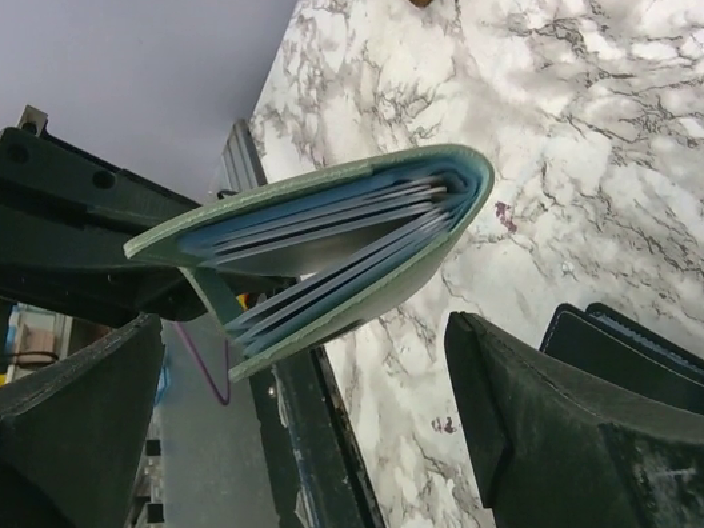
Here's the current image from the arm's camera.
Compare the depth of the surface at (83, 416) and the surface at (380, 122); which is closer to the camera? Answer: the surface at (83, 416)
Would you say the card holder at pixel (424, 246) or the surface at (244, 454) is farther from the camera? Answer: the surface at (244, 454)
Please tell me the depth of the surface at (290, 215) as seen from the camera. Answer: about 12.0 centimetres
Check which of the surface at (455, 491) and the surface at (84, 122) is farther from the camera. Answer: the surface at (84, 122)
Quick one: depth of the surface at (436, 382)? Answer: about 34.1 centimetres
